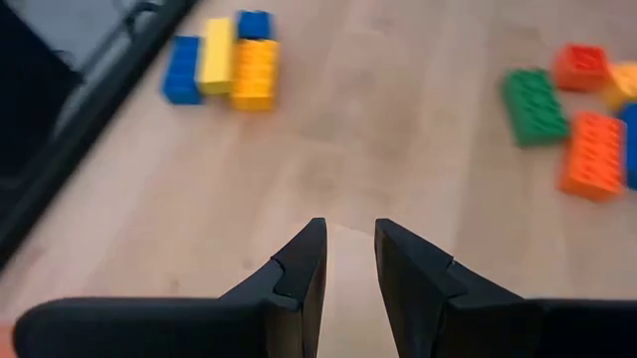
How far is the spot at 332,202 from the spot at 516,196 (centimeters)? 14 cm
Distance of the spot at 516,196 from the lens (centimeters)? 24 cm
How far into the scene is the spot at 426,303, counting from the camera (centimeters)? 7 cm
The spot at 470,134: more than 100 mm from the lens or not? yes
